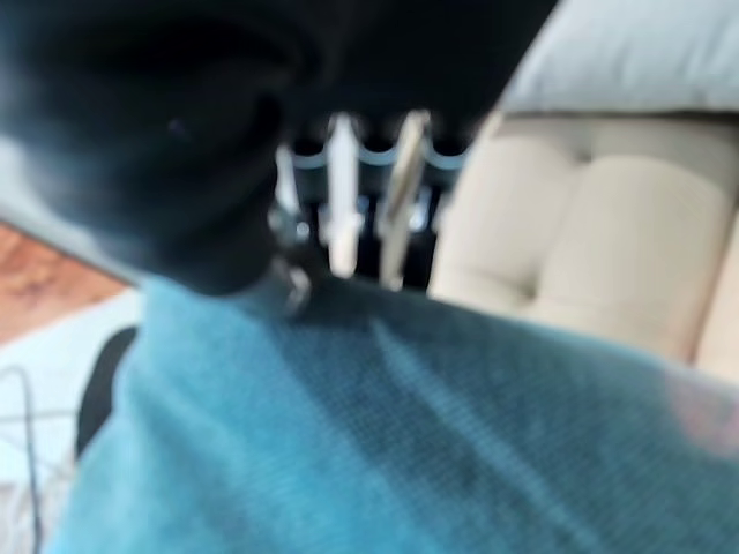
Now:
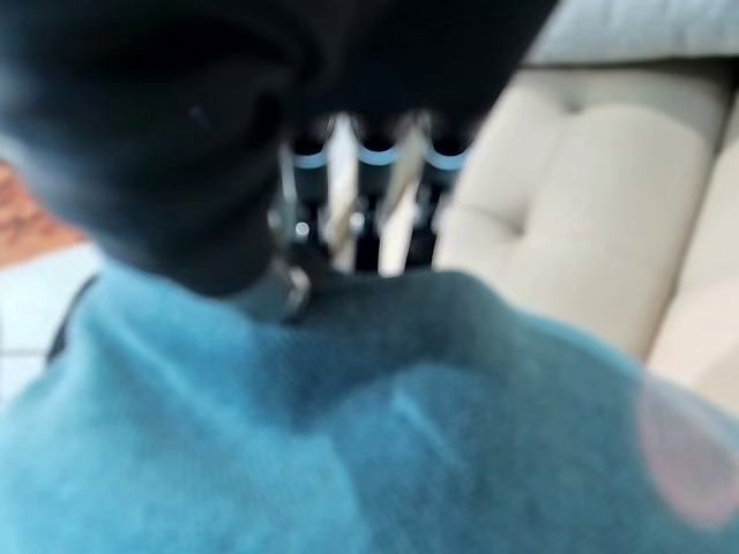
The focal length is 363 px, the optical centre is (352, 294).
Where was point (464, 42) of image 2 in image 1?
on the gripper
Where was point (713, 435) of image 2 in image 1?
out of view
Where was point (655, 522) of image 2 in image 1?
out of view
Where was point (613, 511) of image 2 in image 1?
out of view
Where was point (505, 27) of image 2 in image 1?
on the gripper
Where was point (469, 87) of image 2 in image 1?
on the gripper
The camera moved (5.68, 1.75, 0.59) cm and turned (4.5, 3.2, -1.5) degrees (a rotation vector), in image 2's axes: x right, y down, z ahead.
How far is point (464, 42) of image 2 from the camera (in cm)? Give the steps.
In image 1: it moves with the camera, so can't triangulate
Depth by eye ≈ 6.2 cm
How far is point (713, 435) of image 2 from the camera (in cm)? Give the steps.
In image 1: out of view, so can't triangulate
Depth by eye ≈ 9.3 cm
